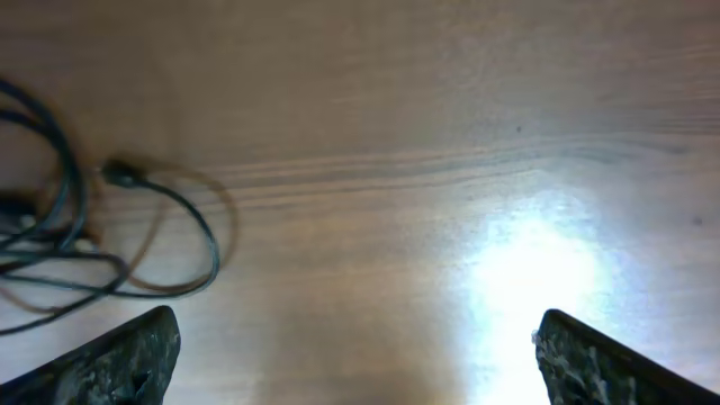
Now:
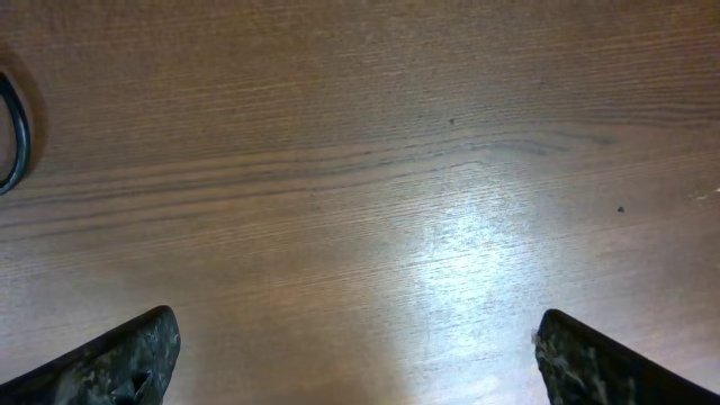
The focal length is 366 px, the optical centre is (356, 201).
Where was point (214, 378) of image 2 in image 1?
[290, 356]
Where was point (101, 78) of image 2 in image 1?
[225, 91]
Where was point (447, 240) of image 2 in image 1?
[510, 241]
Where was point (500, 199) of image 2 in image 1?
[564, 205]
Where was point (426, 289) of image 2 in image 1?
[490, 289]
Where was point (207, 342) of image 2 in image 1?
[287, 321]
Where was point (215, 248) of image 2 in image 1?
[301, 236]
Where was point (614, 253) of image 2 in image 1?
[691, 266]
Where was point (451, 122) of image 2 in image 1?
[518, 130]
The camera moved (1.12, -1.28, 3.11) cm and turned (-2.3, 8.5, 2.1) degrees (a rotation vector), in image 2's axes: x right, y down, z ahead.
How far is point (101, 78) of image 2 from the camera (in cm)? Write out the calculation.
Match in image 1: (225, 91)
Lens distortion: small
With the camera's turn undone = (225, 91) rotated by (2.3, -8.5, -2.1) degrees = (153, 73)
Parallax in x = 153 - 101 = 52 px
Pixels from centre = 153 - 356 = -203 px
Depth = (focal length * move right - pixels from centre * move ahead) / parallax = (366 * 1.12 - (-203) * 3.11) / 52 = (409.92 - (-631.33)) / 52 = 1041.25 / 52 = 20.0 cm
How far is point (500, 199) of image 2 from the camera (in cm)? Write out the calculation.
Match in image 1: (564, 205)
Lens distortion: small
With the camera's turn undone = (564, 205) rotated by (2.3, -8.5, -2.1) degrees = (497, 184)
Parallax in y = 184 - 199 = -15 px
Pixels from centre = 184 - 201 = -17 px
Depth = (focal length * move down - pixels from centre * move ahead) / parallax = (366 * (-1.28) - (-17) * 3.11) / (-15) = (-468.48 - (-52.87)) / (-15) = -415.61 / (-15) = 27.7 cm
